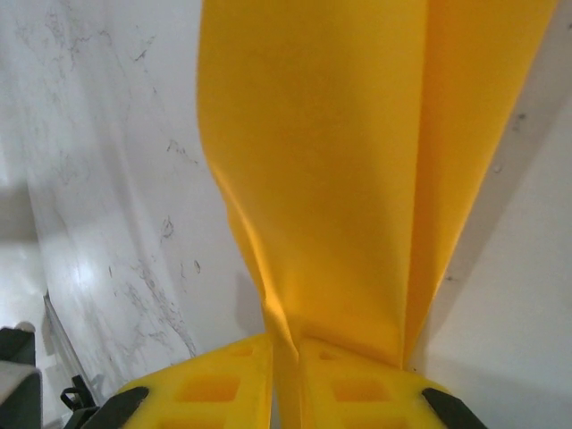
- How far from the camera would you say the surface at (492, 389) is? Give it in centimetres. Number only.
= 6.1
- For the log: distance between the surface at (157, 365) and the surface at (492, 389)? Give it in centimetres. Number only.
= 18.8
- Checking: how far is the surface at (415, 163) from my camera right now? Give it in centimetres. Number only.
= 6.1
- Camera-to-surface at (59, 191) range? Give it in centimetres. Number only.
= 32.6
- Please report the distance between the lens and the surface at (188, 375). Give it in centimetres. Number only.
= 6.9
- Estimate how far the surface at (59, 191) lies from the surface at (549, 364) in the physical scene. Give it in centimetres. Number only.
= 37.4
